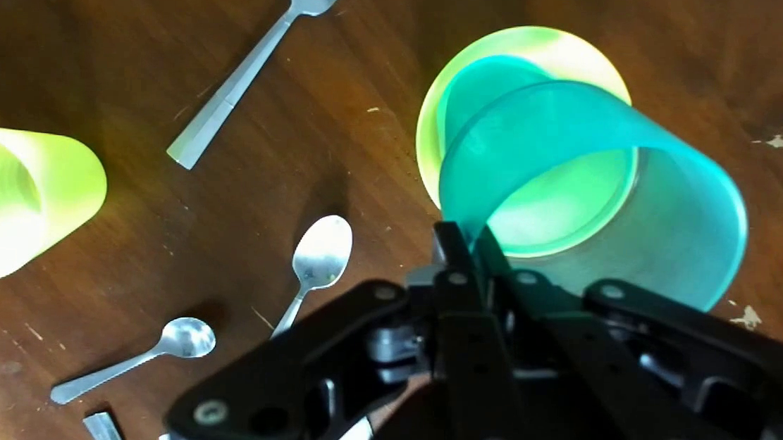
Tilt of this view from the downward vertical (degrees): 13
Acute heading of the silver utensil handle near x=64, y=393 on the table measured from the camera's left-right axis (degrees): 27
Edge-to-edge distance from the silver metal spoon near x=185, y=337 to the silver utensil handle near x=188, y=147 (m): 0.10
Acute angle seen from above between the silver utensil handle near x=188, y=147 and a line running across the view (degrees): 48
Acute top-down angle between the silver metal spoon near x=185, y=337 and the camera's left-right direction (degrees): 21
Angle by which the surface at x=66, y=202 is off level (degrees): 85
